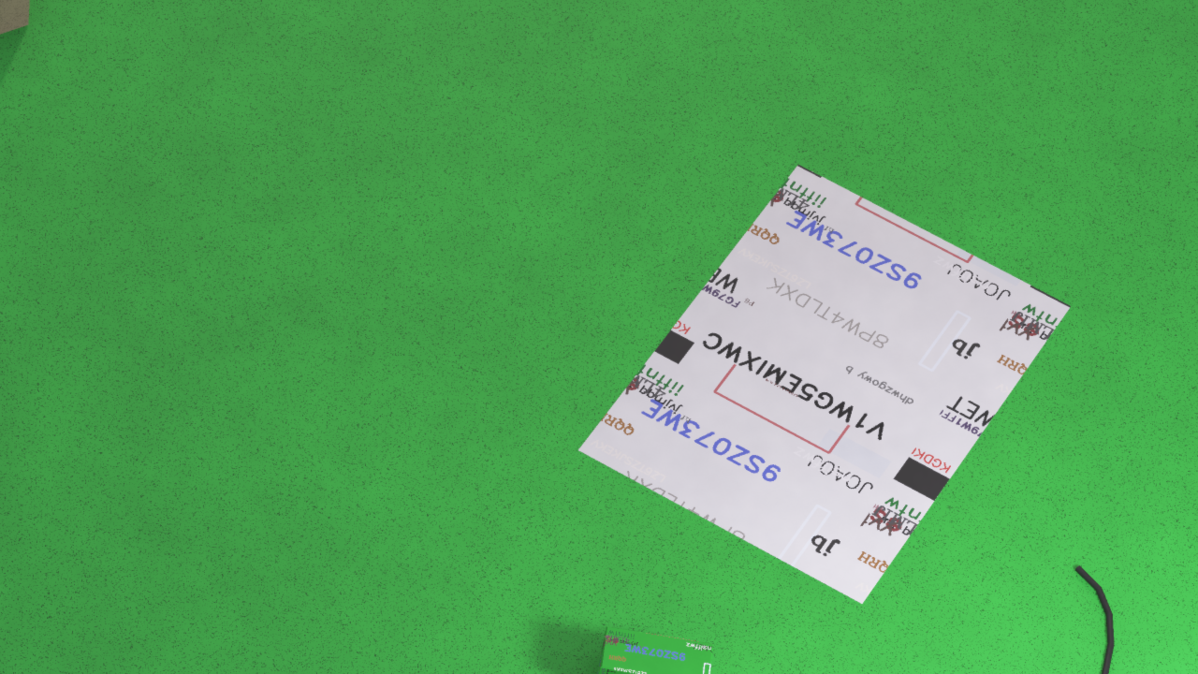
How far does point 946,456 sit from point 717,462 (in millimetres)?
152

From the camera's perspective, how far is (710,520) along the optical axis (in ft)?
10.66

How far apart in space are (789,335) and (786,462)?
0.346 ft

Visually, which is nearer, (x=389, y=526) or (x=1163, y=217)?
(x=389, y=526)

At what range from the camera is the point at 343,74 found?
3.45 m

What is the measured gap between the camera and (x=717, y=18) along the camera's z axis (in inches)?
138.61

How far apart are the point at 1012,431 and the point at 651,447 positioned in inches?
9.47

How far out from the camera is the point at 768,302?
3368 millimetres

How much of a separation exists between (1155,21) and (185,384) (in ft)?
2.51

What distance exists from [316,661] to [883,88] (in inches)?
24.89

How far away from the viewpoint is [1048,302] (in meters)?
3.40

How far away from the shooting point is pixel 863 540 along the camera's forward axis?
3255 mm

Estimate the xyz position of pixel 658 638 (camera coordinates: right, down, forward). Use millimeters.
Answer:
(37, 187, 3146)

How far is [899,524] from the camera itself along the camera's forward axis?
3266 mm

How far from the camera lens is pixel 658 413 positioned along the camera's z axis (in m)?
3.30

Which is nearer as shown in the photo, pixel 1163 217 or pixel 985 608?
pixel 985 608

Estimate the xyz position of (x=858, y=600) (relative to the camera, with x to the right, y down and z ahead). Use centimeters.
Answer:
(16.5, 16.7, 322.5)

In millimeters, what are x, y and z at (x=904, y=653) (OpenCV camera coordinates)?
(193, 200, 3204)

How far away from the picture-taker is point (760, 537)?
324.6 centimetres

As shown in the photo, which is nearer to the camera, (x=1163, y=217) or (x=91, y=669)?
(x=91, y=669)

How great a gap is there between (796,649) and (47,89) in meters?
0.65
